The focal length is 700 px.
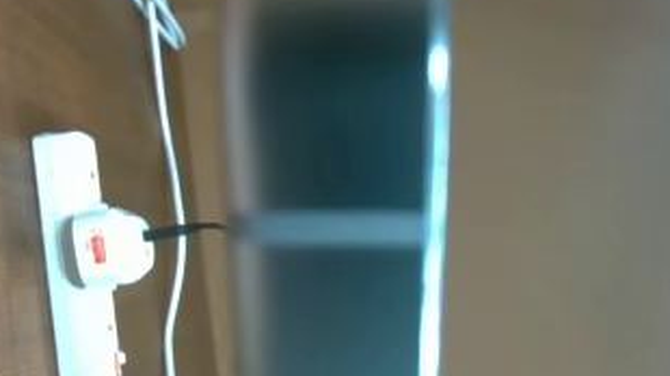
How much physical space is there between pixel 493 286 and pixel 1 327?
0.617 metres

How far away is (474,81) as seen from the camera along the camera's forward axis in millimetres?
879

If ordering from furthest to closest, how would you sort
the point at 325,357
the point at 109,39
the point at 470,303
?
the point at 470,303 > the point at 109,39 > the point at 325,357

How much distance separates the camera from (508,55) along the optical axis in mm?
880

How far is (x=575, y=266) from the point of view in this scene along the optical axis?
2.867ft

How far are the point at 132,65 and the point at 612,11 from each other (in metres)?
0.582

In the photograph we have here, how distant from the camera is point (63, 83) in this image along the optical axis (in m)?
0.533

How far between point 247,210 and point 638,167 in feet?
3.022

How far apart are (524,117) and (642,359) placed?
0.350m

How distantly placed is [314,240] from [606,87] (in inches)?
35.91

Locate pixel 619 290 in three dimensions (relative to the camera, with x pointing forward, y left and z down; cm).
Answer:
(87.5, -36.6, 13.2)

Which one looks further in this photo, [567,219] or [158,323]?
[567,219]

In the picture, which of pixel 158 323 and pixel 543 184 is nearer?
pixel 158 323

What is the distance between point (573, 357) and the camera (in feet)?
2.855

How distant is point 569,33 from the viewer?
88.2cm

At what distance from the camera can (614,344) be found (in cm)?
87.2

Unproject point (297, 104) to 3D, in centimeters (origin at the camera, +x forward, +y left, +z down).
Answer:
(4.5, 0.2, -0.5)

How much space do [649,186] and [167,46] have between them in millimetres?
614

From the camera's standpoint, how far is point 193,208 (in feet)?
2.767

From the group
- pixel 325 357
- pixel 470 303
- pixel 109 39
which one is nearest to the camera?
pixel 325 357

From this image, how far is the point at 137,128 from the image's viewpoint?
2.246 feet

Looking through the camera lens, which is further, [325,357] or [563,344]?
[563,344]

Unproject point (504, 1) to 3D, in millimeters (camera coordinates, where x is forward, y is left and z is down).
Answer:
(882, -211, -230)
